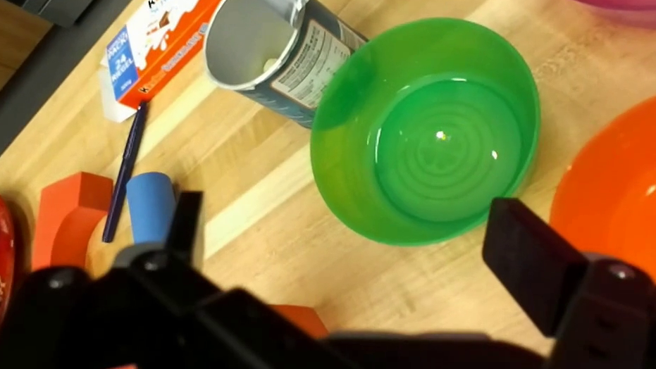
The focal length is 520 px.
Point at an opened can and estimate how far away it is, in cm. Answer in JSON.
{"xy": [308, 62], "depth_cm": 29.2}
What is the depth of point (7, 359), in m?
0.084
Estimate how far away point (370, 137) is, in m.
0.323
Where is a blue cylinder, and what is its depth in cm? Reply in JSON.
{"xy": [150, 206], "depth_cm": 40.8}
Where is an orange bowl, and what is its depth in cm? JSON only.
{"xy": [639, 181], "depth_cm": 22.5}
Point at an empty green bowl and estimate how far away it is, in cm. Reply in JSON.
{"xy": [427, 139], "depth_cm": 30.3}
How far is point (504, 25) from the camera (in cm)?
29.4
